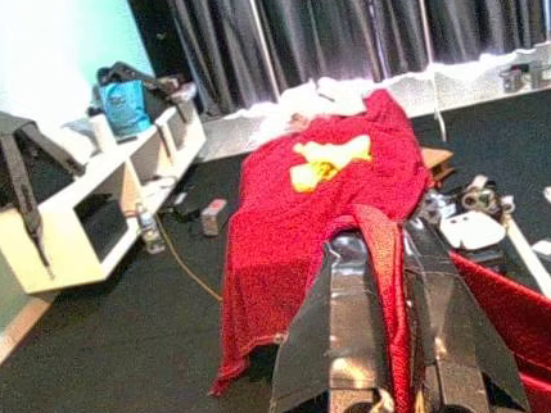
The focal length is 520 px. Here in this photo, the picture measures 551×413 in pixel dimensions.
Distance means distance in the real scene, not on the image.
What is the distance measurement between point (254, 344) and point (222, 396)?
248 millimetres

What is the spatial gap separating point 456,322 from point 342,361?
17mm

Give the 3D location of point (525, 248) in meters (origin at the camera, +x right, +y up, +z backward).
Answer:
(0.817, -0.136, -1.619)

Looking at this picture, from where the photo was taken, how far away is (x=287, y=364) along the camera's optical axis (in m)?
0.07

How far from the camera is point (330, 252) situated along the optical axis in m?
0.08

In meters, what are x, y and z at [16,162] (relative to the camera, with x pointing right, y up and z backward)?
(-0.876, 0.155, -1.829)

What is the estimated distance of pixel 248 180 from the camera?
154.6cm

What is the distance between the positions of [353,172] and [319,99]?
0.44m

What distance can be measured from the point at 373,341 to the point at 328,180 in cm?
129.5

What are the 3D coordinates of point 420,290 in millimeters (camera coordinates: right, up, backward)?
(21, -12, -73)

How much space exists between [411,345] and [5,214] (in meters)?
2.04

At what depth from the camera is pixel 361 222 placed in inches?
3.36

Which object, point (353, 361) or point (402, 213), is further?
point (402, 213)

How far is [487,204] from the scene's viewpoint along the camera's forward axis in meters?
1.79

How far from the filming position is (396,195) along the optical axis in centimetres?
126.5

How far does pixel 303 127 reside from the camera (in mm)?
1606

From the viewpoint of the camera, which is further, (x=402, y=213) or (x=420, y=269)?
(x=402, y=213)

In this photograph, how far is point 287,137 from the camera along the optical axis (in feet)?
5.34

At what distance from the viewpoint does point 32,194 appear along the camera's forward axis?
73.10 inches

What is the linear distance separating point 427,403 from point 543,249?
1.75 m

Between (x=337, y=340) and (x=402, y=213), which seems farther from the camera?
(x=402, y=213)
